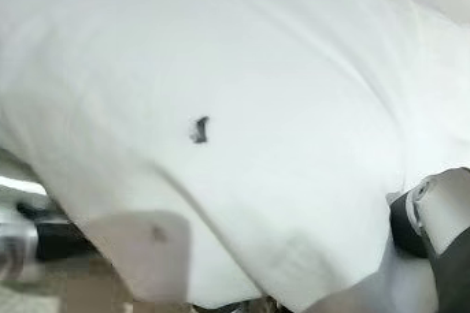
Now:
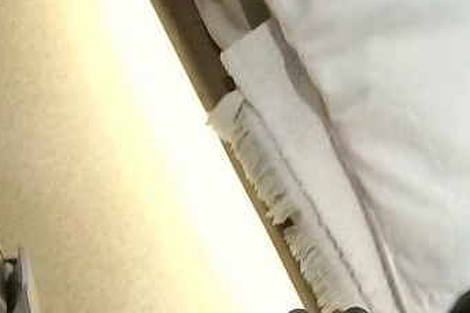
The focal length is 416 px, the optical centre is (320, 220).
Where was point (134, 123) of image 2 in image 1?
out of view
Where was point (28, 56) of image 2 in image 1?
out of view
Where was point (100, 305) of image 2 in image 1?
out of view
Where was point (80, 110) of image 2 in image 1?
out of view
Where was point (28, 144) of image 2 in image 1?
out of view
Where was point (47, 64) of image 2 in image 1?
out of view
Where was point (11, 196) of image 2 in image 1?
out of view
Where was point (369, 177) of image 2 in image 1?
out of view
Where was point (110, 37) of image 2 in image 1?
out of view
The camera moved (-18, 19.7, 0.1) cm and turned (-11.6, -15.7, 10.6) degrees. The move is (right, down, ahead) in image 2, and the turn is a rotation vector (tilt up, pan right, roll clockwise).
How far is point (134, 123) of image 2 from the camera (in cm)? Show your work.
Same point in image 1: out of view, so can't triangulate
Depth ≈ 60.4 cm
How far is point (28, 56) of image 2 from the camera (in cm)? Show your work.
Same point in image 1: out of view, so can't triangulate
Depth ≈ 58.4 cm
